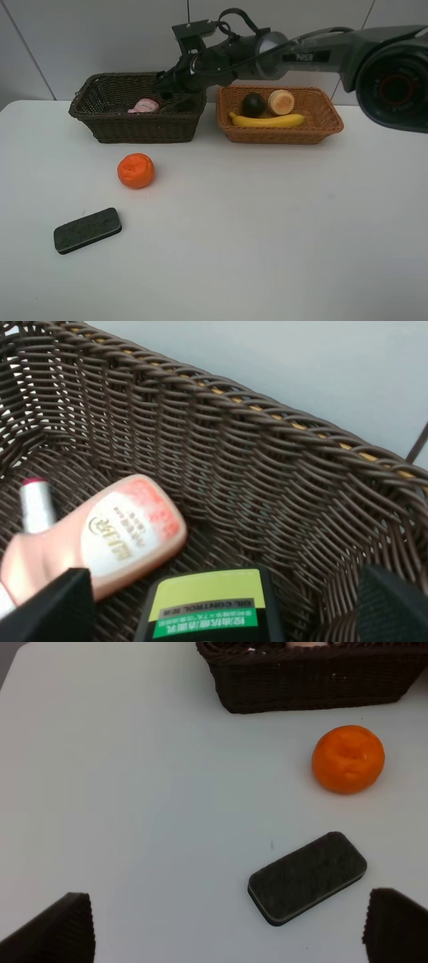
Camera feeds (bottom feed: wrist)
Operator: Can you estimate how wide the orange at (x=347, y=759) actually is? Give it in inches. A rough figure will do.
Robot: 3 in
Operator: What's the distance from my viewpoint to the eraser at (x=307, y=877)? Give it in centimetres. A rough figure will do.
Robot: 38 cm
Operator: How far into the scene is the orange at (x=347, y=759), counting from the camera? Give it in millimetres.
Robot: 420 mm
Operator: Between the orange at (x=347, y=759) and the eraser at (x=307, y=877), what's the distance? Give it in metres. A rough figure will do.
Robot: 0.13 m
